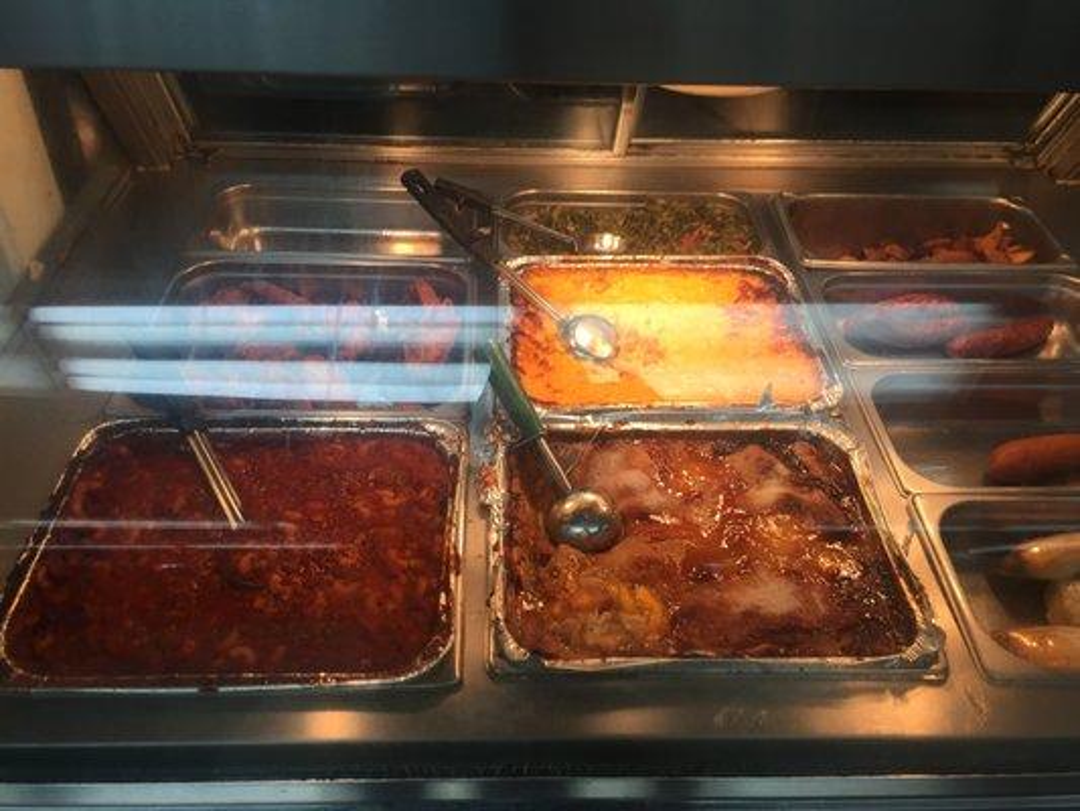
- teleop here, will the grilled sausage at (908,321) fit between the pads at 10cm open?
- Yes
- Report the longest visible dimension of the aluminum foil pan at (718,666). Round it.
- 32cm
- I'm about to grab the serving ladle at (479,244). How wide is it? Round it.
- 6cm
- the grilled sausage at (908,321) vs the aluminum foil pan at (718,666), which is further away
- The grilled sausage
